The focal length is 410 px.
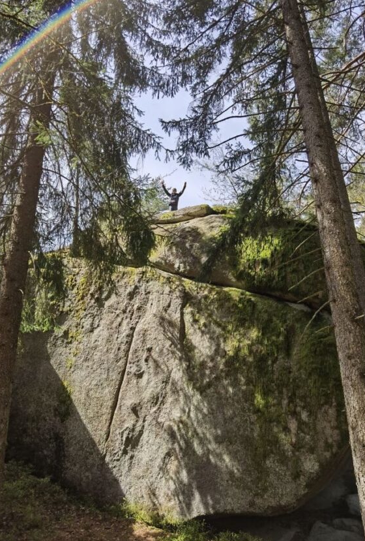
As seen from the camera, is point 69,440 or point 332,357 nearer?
point 332,357

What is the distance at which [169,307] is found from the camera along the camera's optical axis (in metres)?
8.22

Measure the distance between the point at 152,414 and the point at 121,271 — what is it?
3061 mm

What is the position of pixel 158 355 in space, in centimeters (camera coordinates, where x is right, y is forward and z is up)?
(-47, 791, -164)

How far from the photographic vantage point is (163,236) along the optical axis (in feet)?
25.8

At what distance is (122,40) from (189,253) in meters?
4.29

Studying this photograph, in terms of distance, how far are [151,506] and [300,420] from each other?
2893 mm

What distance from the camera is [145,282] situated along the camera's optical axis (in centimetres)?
868

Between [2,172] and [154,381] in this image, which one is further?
[154,381]

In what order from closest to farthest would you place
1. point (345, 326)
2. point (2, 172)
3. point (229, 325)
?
point (345, 326), point (2, 172), point (229, 325)

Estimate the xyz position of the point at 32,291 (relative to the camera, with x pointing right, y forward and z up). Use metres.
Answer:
(-2.58, 7.14, -0.36)

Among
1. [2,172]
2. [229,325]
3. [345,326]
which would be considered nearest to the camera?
[345,326]

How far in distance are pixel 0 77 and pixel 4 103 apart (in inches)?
28.2

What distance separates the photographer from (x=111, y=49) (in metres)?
7.90

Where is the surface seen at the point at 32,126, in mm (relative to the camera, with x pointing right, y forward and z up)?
(-1842, 5122, 1775)

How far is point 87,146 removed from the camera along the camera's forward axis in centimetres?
609

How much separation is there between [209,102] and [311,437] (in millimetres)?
6130

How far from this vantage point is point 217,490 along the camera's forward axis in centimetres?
657

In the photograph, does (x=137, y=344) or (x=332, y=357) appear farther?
(x=137, y=344)

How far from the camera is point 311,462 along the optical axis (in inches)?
247

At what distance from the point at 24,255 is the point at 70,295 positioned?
140 inches

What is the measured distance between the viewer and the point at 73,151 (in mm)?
5721

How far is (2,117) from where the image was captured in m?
6.42
